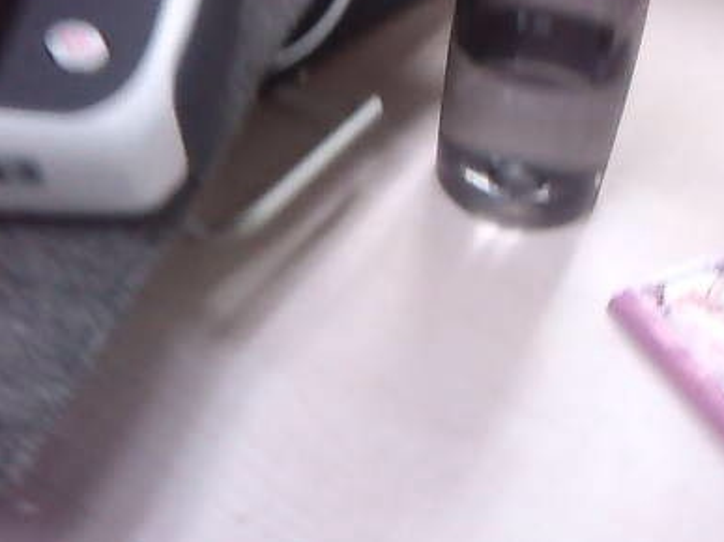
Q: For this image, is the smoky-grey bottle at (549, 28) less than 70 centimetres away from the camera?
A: yes
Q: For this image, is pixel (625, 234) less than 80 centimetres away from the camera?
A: yes
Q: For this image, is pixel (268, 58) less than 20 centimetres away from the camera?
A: no
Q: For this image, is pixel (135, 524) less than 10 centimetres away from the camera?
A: no
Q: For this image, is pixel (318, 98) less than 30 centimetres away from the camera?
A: no
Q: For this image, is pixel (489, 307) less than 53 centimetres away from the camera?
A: yes
